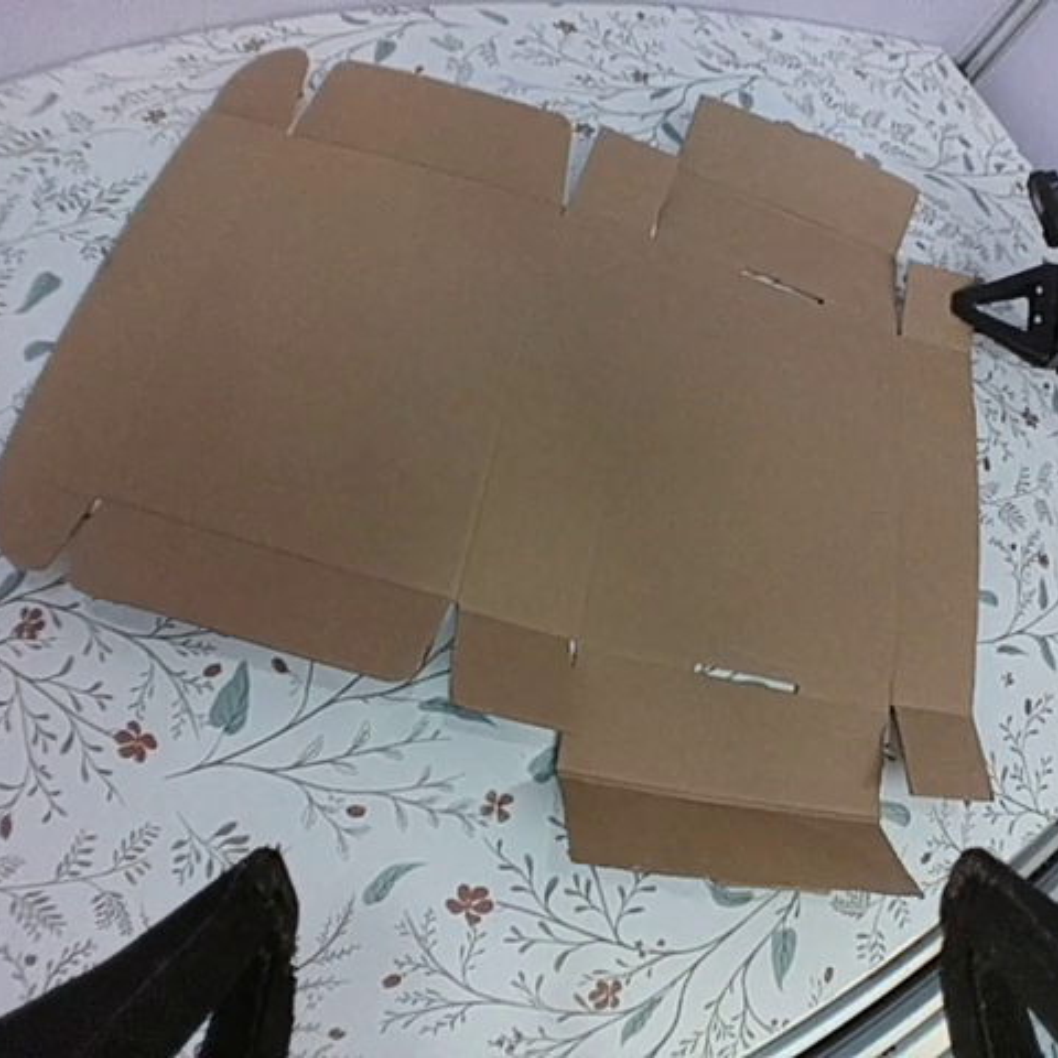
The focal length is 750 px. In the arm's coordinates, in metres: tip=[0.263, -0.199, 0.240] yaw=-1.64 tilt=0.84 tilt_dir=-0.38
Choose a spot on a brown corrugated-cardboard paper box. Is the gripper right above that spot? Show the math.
Brown corrugated-cardboard paper box: pixel (362, 386)
Spot straight below the gripper: (439, 816)
Offset right in the picture ≈ -0.054 m
Offset up in the picture ≈ 0.202 m
Picture right, in the arm's axes = (cos(yaw), sin(yaw)) = (cos(-1.64), sin(-1.64)) = (-0.069, -0.998)
Picture up, in the arm's axes = (-sin(yaw), cos(yaw)) = (0.998, -0.069)
Move = offset right * picture right + offset up * picture up = -0.054 * (-0.069, -0.998) + 0.202 * (0.998, -0.069) = (0.205, 0.040) m
Goal = tip + move = (0.263, -0.199) + (0.205, 0.040) = (0.468, -0.159) m
Distance to move = sqrt(0.205^2 + 0.040^2) = 0.209 m
Lined up (within 0.02 m)? 0.209 >= 0.02, so no
